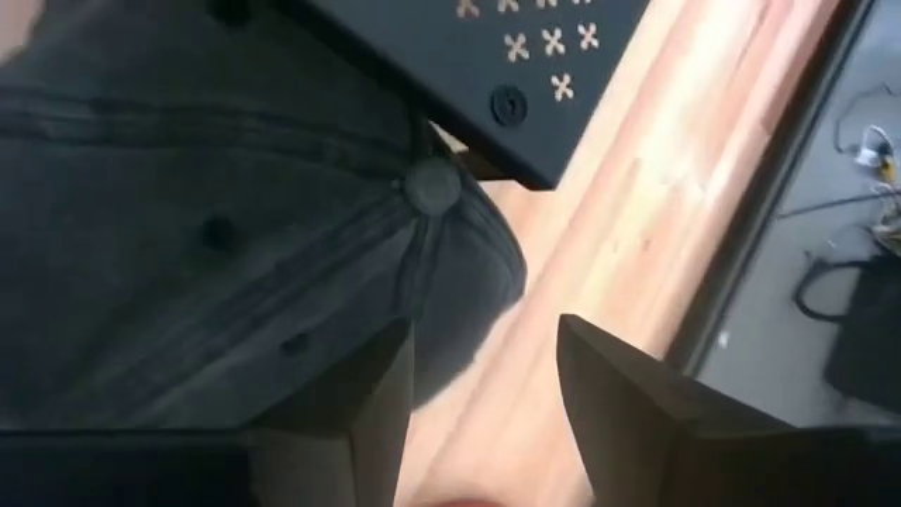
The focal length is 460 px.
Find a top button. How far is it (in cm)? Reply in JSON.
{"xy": [428, 183], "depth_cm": 13.7}
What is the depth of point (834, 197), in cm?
183.1
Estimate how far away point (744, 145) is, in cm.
34.8
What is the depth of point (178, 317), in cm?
13.4
